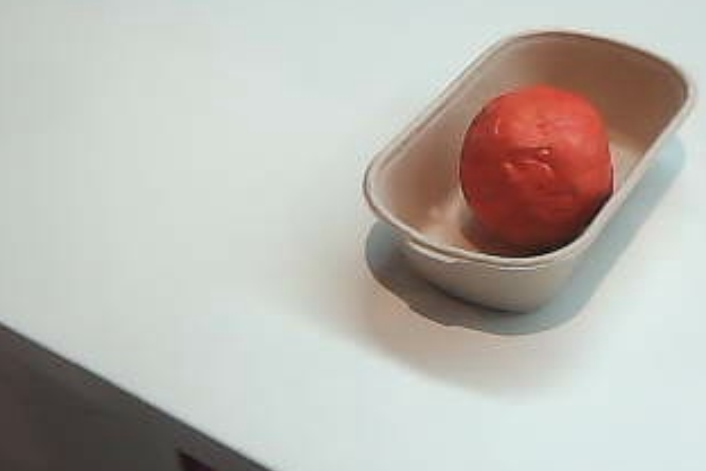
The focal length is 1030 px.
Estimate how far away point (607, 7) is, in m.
0.676
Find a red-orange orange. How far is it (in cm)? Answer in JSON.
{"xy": [532, 168], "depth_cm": 45.5}
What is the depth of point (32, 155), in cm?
57.7
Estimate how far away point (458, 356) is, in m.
0.451
